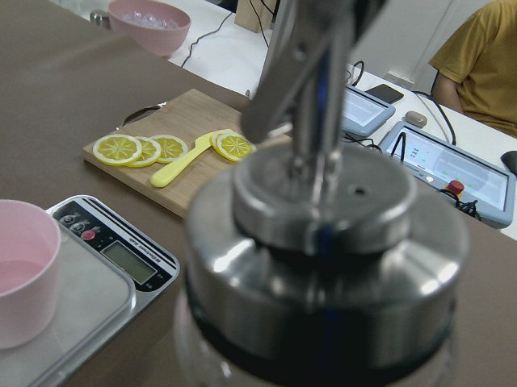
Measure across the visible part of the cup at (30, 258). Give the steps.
Real size: about 9.7 cm
Endpoints: (30, 204), (30, 339)
Size in the image = 339 - 204 = 135 px
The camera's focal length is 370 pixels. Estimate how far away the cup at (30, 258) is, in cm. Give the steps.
Depth = focal length * real size / size in the image = 370 * 9.7 / 135 = 26.6 cm
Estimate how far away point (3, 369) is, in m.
0.251
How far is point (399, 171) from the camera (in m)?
0.158
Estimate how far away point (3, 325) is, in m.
0.228
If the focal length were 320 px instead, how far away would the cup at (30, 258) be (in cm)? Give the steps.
Depth = focal length * real size / size in the image = 320 * 9.7 / 135 = 23.0 cm
